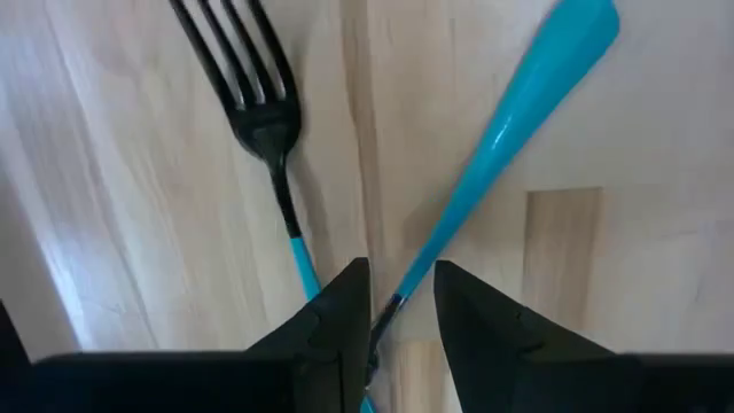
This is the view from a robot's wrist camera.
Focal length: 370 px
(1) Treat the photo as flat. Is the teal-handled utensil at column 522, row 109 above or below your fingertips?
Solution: Above
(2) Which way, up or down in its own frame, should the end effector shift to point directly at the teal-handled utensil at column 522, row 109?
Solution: Up
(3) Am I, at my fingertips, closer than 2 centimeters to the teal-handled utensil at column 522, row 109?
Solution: No
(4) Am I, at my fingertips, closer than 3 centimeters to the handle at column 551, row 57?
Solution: No
